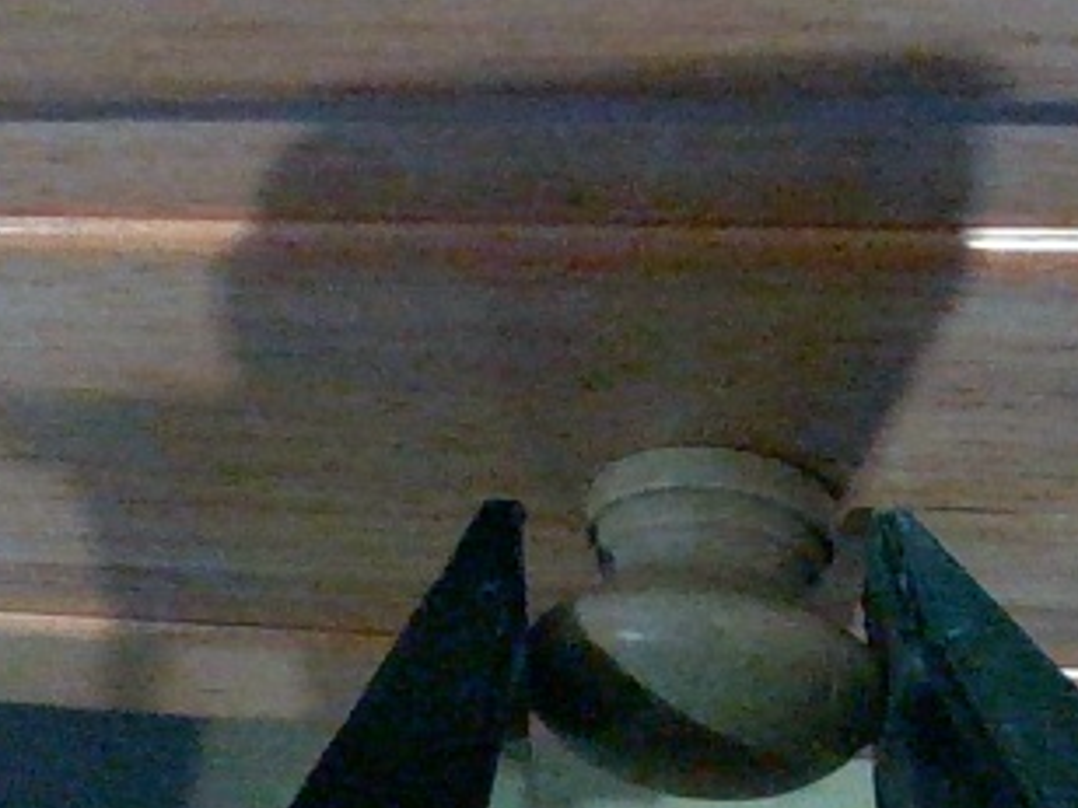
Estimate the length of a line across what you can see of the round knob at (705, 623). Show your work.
Physical size ≈ 2.4 cm
Edge pixels: (705, 445), (705, 799)
Size in pixels = 799 - 445 = 354 px
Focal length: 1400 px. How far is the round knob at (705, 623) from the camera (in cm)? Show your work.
Distance = focal length × physical size / size in pixels = 1400 × 2.4 / 354 = 9.5 cm
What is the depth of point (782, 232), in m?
0.082
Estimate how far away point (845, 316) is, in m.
0.088
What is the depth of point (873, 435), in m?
0.099
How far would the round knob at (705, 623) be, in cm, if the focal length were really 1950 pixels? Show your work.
Distance = focal length × physical size / size in pixels = 1950 × 2.4 / 354 = 13.2 cm
